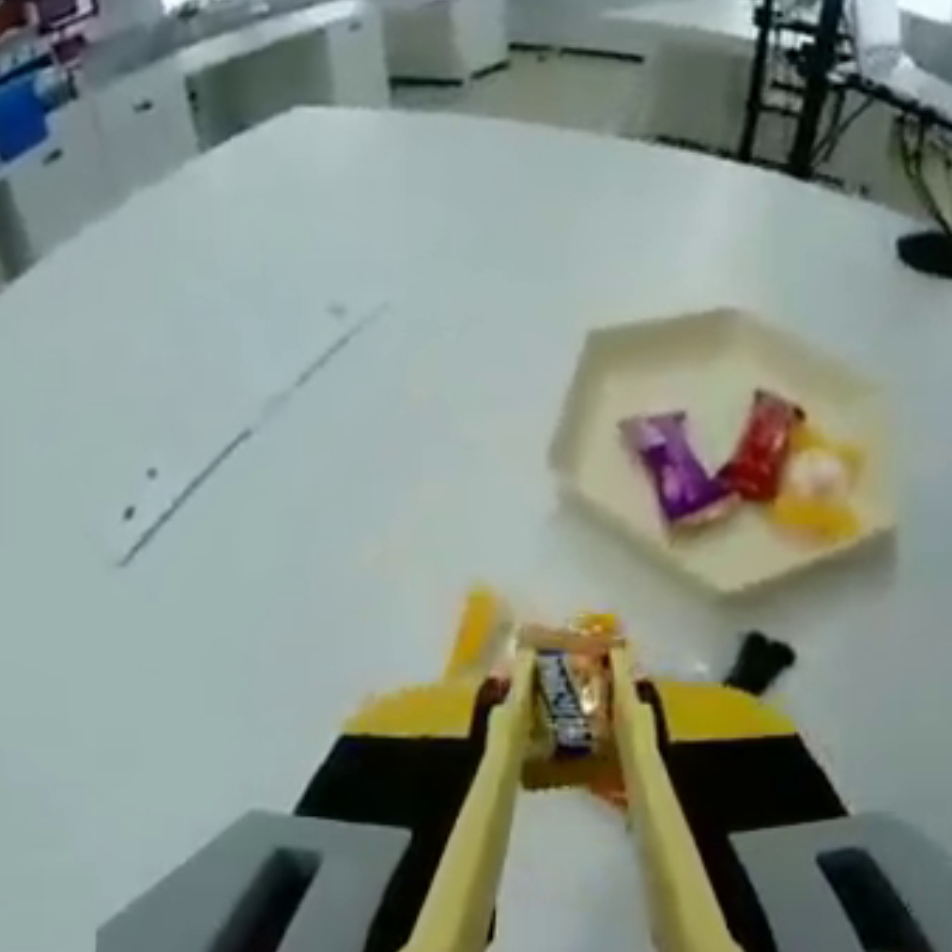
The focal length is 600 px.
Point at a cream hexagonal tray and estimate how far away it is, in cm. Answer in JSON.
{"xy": [699, 361], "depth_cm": 40.8}
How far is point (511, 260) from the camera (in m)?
0.51
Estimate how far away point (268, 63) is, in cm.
236.2
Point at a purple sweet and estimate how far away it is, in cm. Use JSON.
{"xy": [694, 497], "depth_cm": 31.0}
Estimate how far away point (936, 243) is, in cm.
53.5
